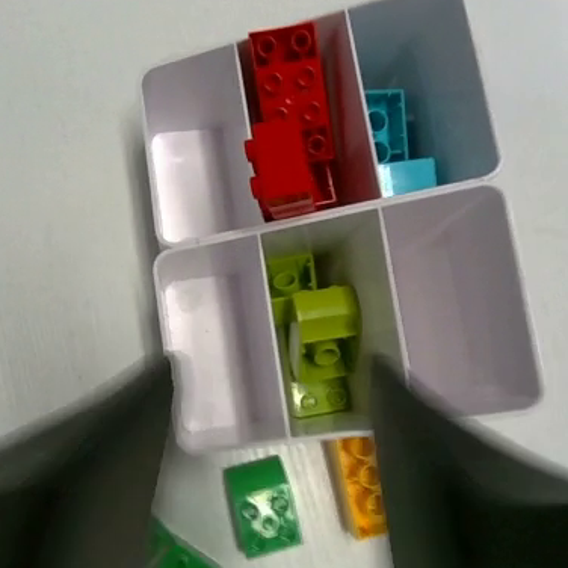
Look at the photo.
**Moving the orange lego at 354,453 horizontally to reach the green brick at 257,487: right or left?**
left

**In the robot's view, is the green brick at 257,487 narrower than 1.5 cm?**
no

